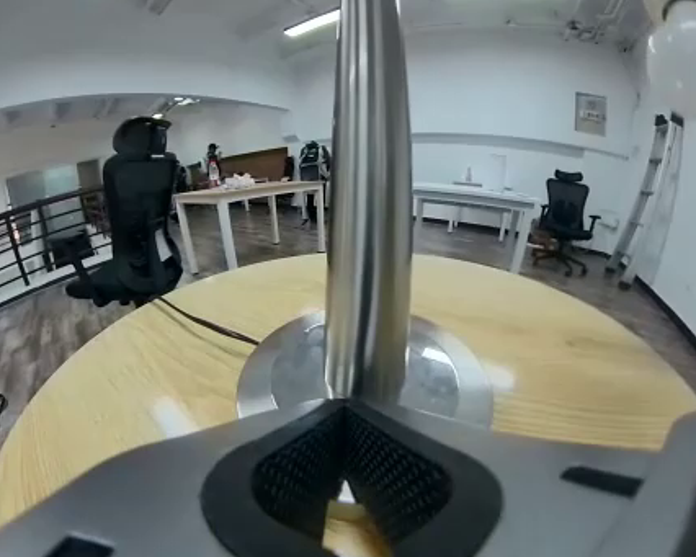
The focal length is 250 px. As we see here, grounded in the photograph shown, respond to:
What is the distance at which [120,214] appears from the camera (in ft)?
2.582

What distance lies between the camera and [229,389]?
0.161 metres

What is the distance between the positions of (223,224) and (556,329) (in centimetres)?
181.3

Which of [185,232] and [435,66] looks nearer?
[185,232]

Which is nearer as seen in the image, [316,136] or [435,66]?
[435,66]

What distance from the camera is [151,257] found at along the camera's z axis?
98.6cm

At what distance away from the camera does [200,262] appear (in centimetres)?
241.7

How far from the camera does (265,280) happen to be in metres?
0.323

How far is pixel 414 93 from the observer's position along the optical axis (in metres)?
3.412

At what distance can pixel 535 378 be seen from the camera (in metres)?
0.161

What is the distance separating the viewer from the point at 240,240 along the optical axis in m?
3.209

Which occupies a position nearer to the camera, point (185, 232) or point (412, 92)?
point (185, 232)

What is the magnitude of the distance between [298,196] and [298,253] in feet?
10.665

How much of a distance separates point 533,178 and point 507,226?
843mm

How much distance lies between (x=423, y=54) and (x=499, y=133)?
1.748 metres

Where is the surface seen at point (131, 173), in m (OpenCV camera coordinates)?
(-0.892, -0.434, 0.770)

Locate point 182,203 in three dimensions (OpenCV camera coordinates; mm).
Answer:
(-1435, -654, 1838)

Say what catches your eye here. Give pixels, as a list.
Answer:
- white bulb [693, 59]
